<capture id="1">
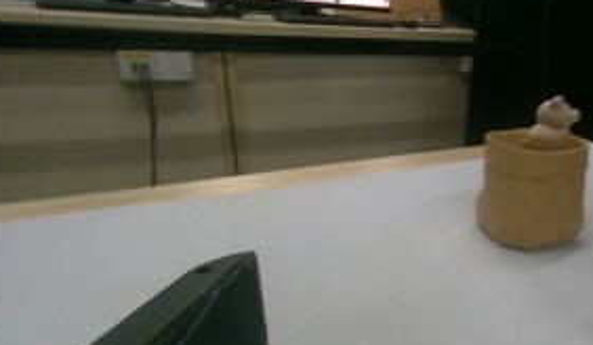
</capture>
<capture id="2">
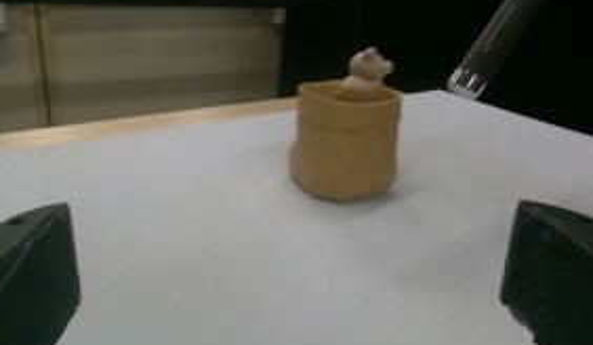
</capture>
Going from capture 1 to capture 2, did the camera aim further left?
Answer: No
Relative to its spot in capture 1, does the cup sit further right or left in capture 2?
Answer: Left
